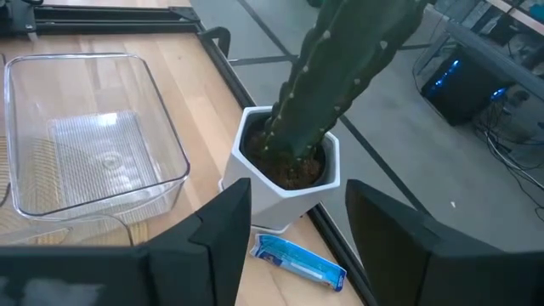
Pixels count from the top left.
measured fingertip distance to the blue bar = 28.3 cm.
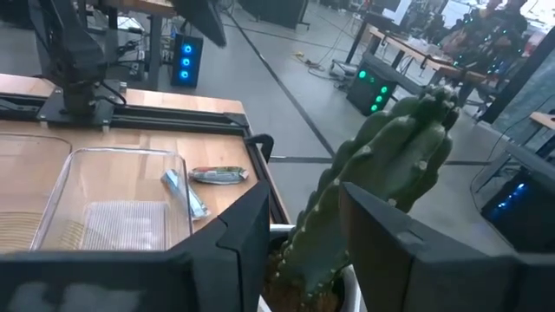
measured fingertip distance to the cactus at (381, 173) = 8.0 cm.
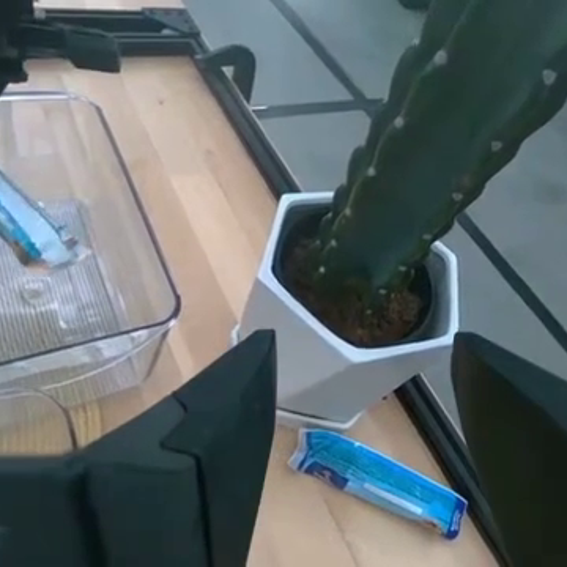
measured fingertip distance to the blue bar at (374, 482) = 28.2 cm.
